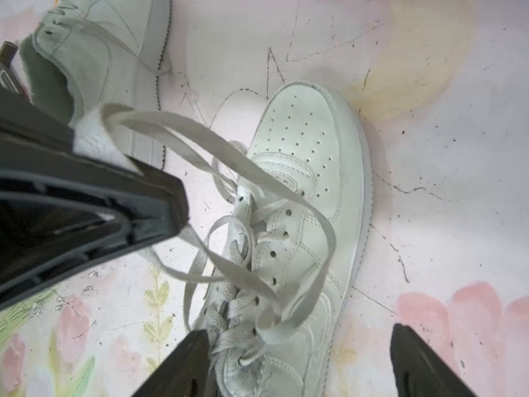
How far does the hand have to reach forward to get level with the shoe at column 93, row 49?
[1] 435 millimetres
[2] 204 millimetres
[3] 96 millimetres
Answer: 2
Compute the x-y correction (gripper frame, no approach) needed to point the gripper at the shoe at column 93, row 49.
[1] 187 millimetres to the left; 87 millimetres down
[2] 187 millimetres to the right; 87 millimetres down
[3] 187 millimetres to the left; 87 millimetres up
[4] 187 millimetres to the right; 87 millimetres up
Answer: 3
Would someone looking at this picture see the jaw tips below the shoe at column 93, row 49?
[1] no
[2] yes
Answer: 2
